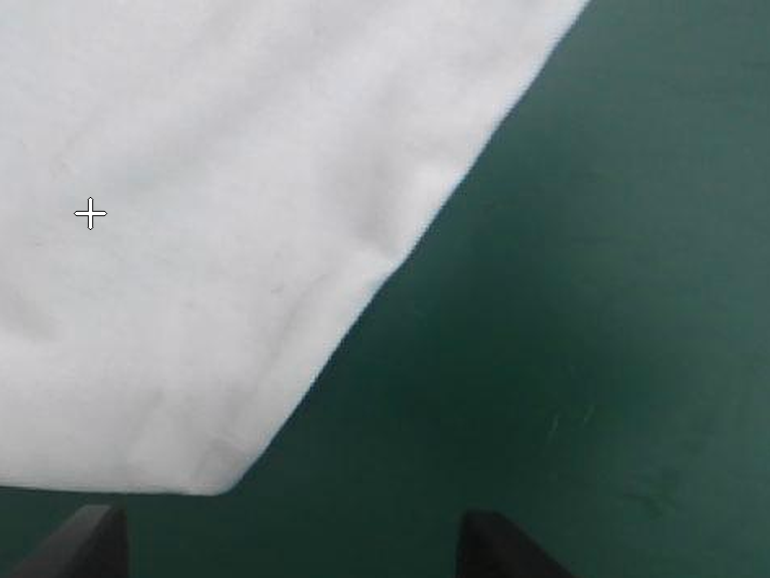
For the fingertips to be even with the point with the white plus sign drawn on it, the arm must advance 7.5cm.
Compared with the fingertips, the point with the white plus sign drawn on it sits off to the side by 4.4cm to the left.
